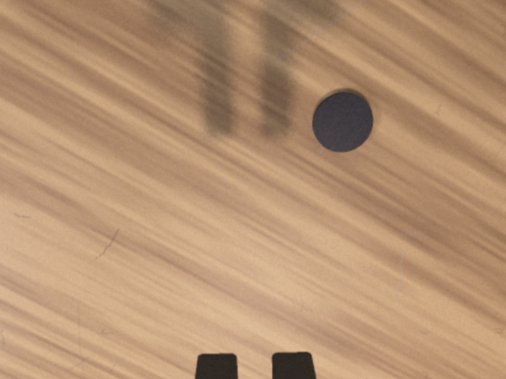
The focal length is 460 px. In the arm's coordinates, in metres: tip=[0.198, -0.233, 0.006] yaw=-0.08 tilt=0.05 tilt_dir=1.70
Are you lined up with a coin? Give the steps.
Coin: at (343, 121)
Going straight down, the gripper lands at: (252, 247)
Error right in the picture ≈ 0.031 m
Error up in the picture ≈ 0.045 m
Picture right, in the arm's axes = (cos(yaw), sin(yaw)) = (cos(-0.08), sin(-0.08)) = (0.997, -0.080)
Picture up, in the arm's axes = (-sin(yaw), cos(yaw)) = (0.080, 0.997)
Move = error right * picture right + error up * picture up = 0.031 * (0.997, -0.080) + 0.045 * (0.080, 0.997) = (0.035, 0.042) m
Target = tip + move = (0.198, -0.233) + (0.035, 0.042) = (0.233, -0.191) m
Distance to move = sqrt(0.035^2 + 0.042^2) = 0.055 m
Lined up (within 0.02 m)? 0.055 >= 0.02, so no
